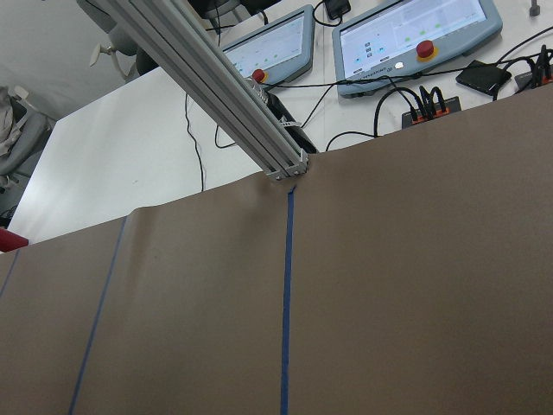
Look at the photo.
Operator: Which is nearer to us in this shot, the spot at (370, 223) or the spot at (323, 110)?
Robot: the spot at (370, 223)
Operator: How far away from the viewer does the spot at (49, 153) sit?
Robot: roughly 59.0 inches
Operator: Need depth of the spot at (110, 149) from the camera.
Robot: roughly 49.4 inches
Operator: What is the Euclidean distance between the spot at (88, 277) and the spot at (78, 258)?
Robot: roughly 2.9 inches
